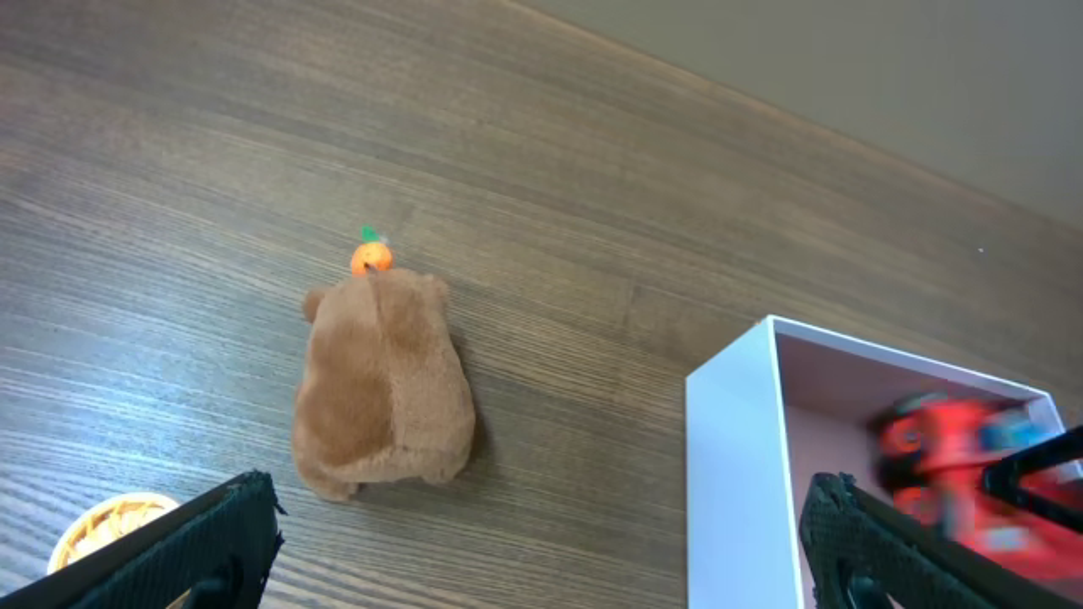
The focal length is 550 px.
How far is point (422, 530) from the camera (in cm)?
27.7
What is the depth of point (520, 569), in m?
0.280
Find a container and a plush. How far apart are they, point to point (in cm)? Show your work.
Container: at (728, 474), depth ≈ 29.3 cm
Plush: at (381, 389), depth ≈ 21.9 cm
Difference in the image plane ≈ 17.3 cm
Depth difference = 29.3 − 21.9 = 7.4 cm
Distance = √(difference in the image plane² + depth difference²) = √(17.3² + 7.4²) = 18.8 cm
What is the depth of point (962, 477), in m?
0.310
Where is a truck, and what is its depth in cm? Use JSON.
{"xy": [956, 466], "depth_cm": 31.3}
